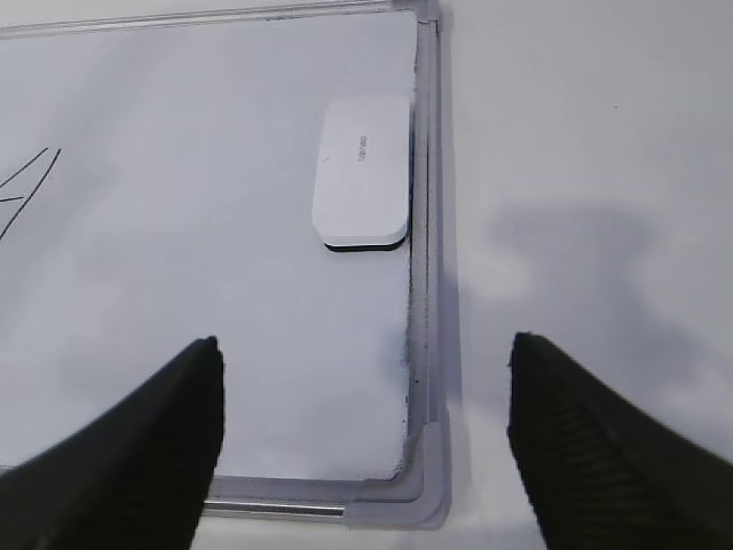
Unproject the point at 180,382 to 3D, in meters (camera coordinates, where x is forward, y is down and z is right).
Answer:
(0.094, 0.021, -0.031)

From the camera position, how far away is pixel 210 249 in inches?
15.00

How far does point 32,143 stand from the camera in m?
0.474

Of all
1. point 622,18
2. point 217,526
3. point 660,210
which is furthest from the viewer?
point 622,18

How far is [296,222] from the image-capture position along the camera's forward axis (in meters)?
0.384

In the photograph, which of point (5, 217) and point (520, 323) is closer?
point (520, 323)

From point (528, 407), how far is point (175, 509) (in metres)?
0.064

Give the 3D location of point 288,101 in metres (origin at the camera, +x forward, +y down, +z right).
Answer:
(0.464, -0.126, -0.067)

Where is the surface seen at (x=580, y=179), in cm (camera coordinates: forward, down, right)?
(38.5, -5.1, 14.4)

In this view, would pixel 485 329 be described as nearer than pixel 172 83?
Yes

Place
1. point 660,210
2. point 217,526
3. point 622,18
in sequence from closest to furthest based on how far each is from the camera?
point 217,526 → point 660,210 → point 622,18

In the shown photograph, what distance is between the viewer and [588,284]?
1.102ft

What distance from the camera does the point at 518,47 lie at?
0.474m

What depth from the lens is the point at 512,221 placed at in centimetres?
37.0

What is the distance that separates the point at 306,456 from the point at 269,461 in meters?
0.019

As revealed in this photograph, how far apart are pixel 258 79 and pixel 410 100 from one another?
0.139 meters

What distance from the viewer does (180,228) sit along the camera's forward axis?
0.397 metres

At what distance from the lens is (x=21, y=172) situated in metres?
0.457

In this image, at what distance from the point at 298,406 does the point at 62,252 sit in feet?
0.716

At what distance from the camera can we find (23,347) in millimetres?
354

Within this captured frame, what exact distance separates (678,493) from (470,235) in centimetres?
30.5

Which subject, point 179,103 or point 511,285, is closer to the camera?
point 511,285

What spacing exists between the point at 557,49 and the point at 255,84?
0.253m
